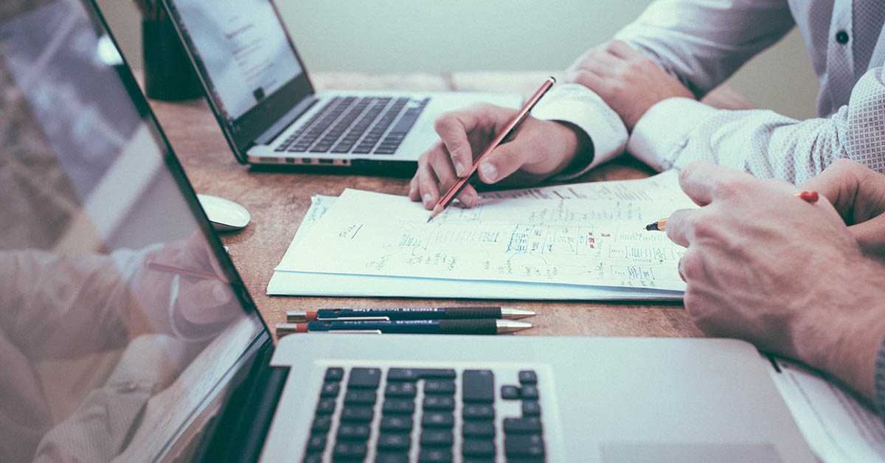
I need to know which is nearer the camera, the laptop keyboard at (357,127) or the handwritten note on paper at (493,242).
=> the handwritten note on paper
Which one's nearer, the red pencil at (491,148) or pixel (7,55)?
=> pixel (7,55)
depth from camera for pixel (464,319)
=> 32.1 centimeters
Which is closer to where the photo was taken from, pixel (79,287) or pixel (535,309)?
=> pixel (79,287)
how far away is the red pencil at (491,148) from the laptop keyboard at (357,127)
=> 17.0 centimeters
